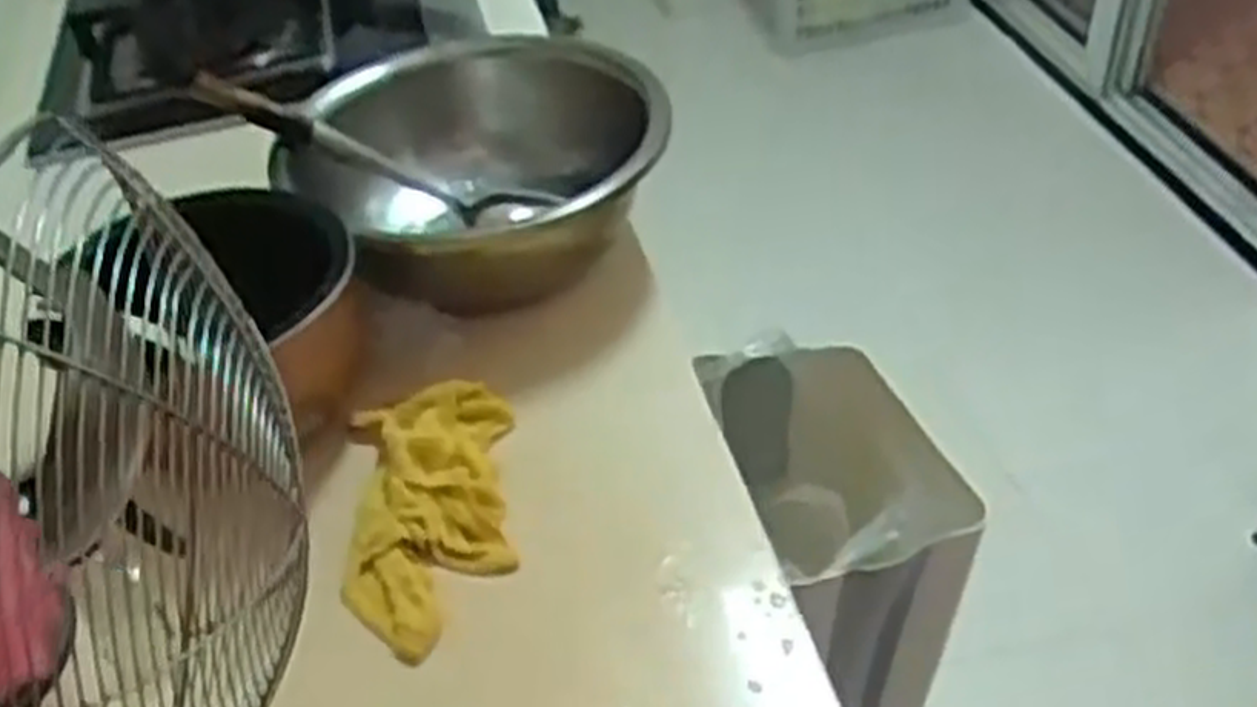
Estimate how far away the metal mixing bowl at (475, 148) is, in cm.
93.0
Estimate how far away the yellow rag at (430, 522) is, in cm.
75.2
